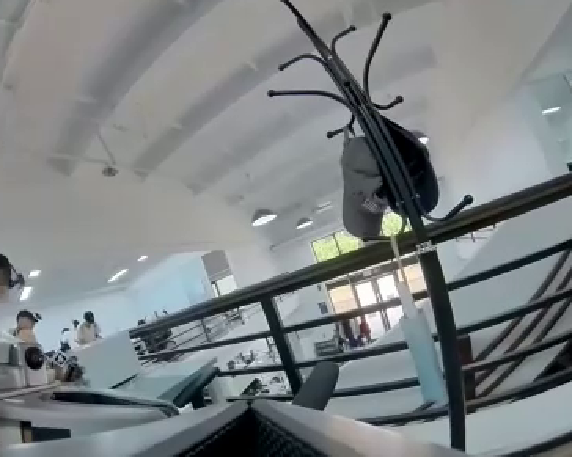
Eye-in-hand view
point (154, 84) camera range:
2.50 m.
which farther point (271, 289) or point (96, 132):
Point (96, 132).
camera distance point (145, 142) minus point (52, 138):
1.07 m.
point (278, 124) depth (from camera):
4.38 m.
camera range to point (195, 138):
3.78 m.
